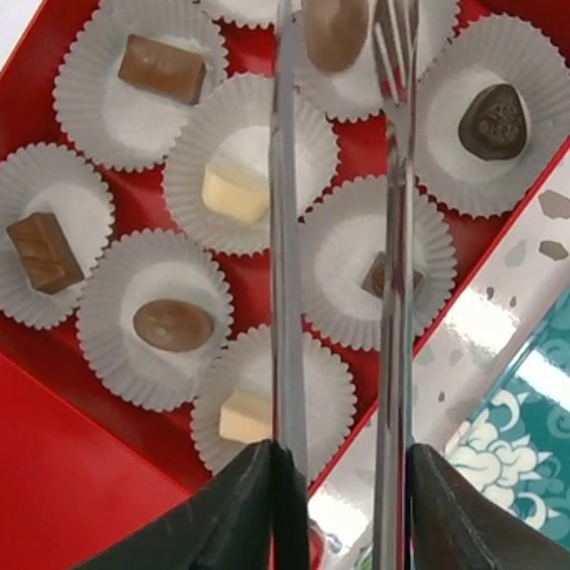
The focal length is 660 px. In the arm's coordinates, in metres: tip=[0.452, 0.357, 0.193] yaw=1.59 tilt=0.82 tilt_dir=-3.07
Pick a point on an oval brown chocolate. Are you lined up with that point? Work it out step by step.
Oval brown chocolate: at (338, 19)
Going straight down, the gripper lands at: (362, 400)
Gap right in the image: about -0.011 m
Gap up in the image: about 0.163 m
Image right, in the arm's axes = (cos(yaw), sin(yaw)) = (cos(1.59), sin(1.59)) = (-0.019, 1.000)
Image up, in the arm's axes = (-sin(yaw), cos(yaw)) = (-1.000, -0.019)
Move = gap right * image right + gap up * image up = -0.011 * (-0.019, 1.000) + 0.163 * (-1.000, -0.019) = (-0.163, -0.014) m
Target = tip + move = (0.452, 0.357) + (-0.163, -0.014) = (0.289, 0.343) m
Distance to move = sqrt((-0.163)^2 + (-0.014)^2) = 0.164 m
Lined up (within 0.02 m)? 0.164 >= 0.02, so no
